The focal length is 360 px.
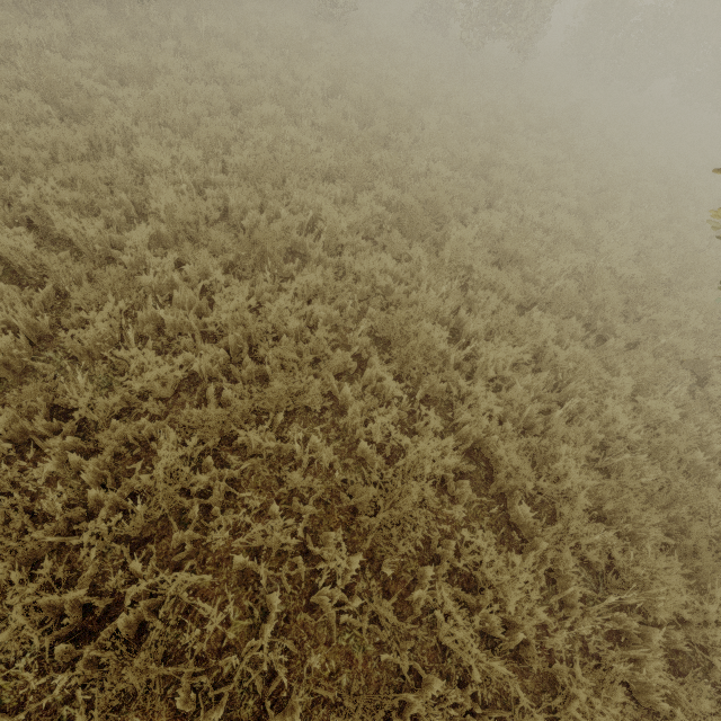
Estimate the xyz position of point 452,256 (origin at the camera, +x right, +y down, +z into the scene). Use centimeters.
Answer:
(147, -167, 576)

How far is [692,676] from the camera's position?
135 inches

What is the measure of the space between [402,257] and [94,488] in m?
4.98

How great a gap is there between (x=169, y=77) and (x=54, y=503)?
816 centimetres

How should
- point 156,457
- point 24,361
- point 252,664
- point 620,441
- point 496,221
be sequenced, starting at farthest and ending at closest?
point 496,221 → point 620,441 → point 24,361 → point 156,457 → point 252,664

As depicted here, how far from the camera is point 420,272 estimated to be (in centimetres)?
564

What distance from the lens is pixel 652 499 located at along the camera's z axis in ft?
14.3

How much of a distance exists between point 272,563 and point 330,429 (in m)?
1.43

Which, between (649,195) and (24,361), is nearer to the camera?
(24,361)

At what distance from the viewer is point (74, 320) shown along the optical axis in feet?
13.2

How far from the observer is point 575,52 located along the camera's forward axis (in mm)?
18406

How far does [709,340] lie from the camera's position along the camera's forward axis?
632cm

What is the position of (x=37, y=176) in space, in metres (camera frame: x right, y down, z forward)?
(-4.13, -2.36, 4.61)

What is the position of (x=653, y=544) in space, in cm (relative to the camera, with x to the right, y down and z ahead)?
(313, 196, 384)

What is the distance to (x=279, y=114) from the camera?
7668 mm

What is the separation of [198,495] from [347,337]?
2.62m

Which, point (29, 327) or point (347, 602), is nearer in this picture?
point (347, 602)

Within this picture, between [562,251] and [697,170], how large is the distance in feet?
38.7

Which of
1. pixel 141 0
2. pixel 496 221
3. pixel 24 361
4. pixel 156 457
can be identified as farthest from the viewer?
pixel 141 0

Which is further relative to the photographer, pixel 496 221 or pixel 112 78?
pixel 112 78

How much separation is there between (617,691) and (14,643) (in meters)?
4.45

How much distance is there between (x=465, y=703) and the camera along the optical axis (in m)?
2.77

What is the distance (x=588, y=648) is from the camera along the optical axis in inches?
133
